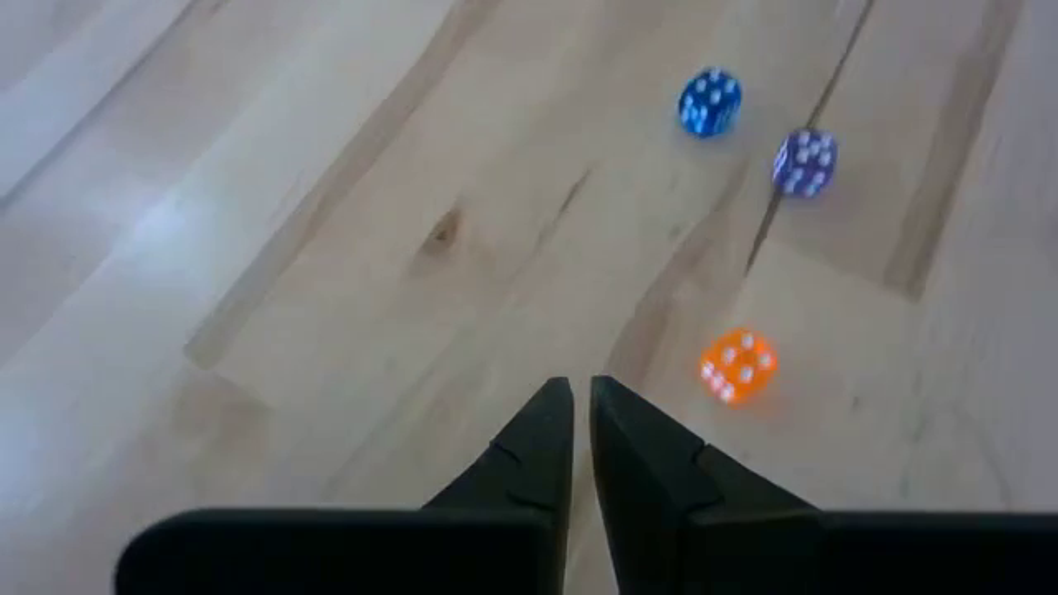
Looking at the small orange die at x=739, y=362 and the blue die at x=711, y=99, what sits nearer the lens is the small orange die.
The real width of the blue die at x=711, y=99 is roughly two centimetres.
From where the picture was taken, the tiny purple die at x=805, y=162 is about fifteen centimetres away.
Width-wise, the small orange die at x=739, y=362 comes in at two centimetres.
